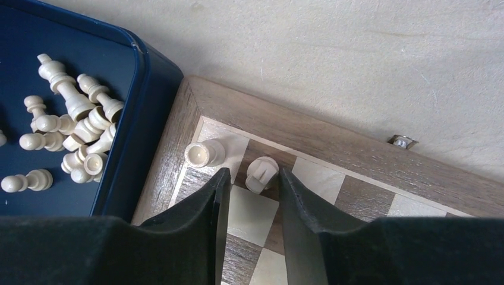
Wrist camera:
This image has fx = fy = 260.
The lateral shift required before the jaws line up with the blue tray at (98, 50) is 4.6 inches left.
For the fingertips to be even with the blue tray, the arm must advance 3.7 inches.
